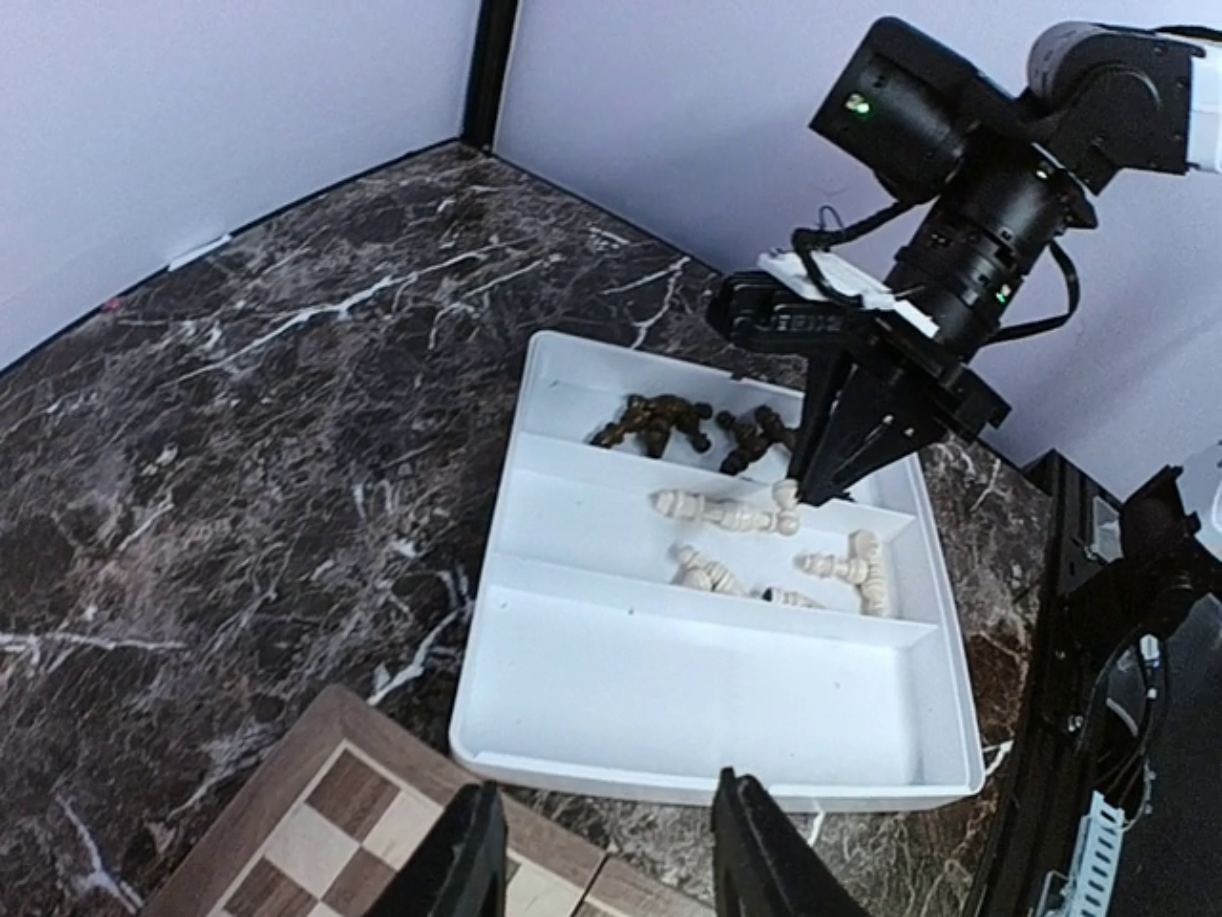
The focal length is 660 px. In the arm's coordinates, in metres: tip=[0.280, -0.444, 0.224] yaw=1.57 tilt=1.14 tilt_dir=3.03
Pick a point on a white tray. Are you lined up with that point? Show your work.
White tray: pixel (621, 682)
Going straight down, the gripper lands at: (498, 886)
Gap right in the picture ≈ 0.057 m
Gap up in the picture ≈ 0.104 m
Picture right, in the arm's axes = (cos(yaw), sin(yaw)) = (cos(1.57), sin(1.57)) = (0.001, 1.000)
Picture up, in the arm's axes = (-sin(yaw), cos(yaw)) = (-1.000, 0.001)
Move = gap right × picture right + gap up × picture up = 0.057 × (0.001, 1.000) + 0.104 × (-1.000, 0.001) = (-0.104, 0.057) m
Target = tip + move = (0.280, -0.444) + (-0.104, 0.057) = (0.176, -0.387) m
Distance to move = √((-0.104)² + 0.057²) = 0.119 m
Lined up (within 0.02 m)? 0.119 ≥ 0.02, so no
